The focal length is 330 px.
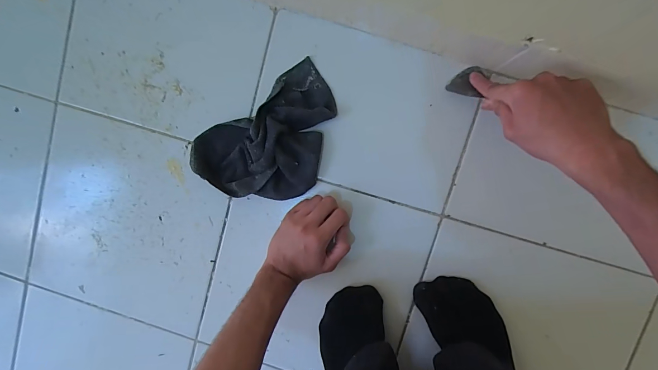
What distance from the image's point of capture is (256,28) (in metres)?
0.46

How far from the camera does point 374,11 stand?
42.9cm

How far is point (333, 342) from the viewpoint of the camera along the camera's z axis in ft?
1.57

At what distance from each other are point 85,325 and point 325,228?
50.9 centimetres

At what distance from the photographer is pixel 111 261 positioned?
51.8cm

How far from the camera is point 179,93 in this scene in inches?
18.72

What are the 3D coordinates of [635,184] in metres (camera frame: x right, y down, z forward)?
(0.253, 0.000, 0.270)

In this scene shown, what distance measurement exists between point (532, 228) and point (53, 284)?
744 millimetres

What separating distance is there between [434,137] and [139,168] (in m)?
0.43

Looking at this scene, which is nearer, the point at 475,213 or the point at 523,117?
the point at 523,117

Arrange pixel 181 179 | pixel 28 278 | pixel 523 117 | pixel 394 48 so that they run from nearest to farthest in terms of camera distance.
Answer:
pixel 523 117 → pixel 394 48 → pixel 181 179 → pixel 28 278

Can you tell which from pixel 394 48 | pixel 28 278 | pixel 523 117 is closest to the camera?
pixel 523 117

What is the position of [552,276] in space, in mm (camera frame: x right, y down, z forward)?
(305, 125, 448)

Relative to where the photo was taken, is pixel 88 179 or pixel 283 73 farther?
pixel 88 179

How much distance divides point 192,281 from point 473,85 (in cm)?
48.7

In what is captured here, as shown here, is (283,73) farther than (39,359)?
No

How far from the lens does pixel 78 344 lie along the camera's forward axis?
24.64 inches

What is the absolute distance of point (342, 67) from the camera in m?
0.45

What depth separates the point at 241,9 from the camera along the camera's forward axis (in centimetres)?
45.4

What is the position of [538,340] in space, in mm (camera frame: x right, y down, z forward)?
(290, 215, 454)

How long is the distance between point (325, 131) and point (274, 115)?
0.243ft

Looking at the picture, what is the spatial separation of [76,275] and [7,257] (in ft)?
0.59

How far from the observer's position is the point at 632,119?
0.41 m
